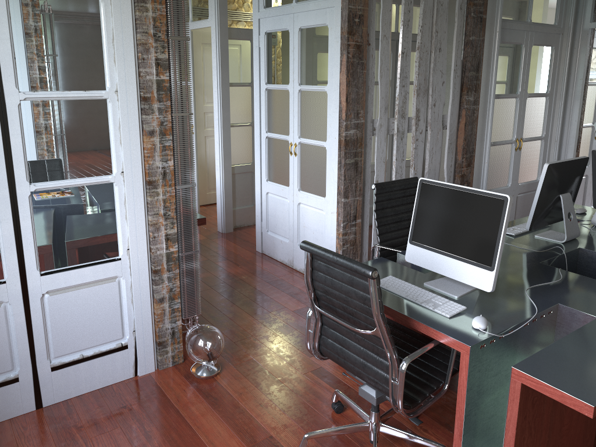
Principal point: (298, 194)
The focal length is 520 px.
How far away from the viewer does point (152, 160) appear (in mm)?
2767

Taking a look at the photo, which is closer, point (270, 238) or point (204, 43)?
point (270, 238)

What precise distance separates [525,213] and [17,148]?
448 cm

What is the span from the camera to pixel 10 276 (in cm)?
248

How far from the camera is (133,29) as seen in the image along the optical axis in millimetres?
2607

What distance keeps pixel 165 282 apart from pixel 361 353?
1.32 metres

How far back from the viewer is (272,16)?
437 centimetres

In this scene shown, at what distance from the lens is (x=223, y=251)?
5.09 metres

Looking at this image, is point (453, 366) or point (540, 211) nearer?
point (453, 366)

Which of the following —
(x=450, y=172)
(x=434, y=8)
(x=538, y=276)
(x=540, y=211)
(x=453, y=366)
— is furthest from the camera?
(x=450, y=172)

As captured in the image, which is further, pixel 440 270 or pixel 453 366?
pixel 440 270

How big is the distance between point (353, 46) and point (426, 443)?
7.60ft

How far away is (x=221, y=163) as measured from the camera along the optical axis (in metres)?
5.50

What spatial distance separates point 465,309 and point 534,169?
11.1 ft

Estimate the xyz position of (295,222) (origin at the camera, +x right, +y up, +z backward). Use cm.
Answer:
(-2, -24, -451)

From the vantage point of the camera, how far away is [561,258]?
2.86m

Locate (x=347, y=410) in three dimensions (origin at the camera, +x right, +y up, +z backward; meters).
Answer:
(0.26, -1.12, -2.68)

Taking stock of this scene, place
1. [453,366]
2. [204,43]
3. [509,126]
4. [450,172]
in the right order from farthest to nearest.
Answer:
1. [204,43]
2. [509,126]
3. [450,172]
4. [453,366]

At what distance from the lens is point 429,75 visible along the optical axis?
389 cm

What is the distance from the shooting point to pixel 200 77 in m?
6.50

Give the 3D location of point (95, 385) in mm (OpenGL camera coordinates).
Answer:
(-1115, -1046, -2833)

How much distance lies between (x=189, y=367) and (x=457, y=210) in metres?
1.83

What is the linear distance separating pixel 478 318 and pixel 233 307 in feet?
7.27
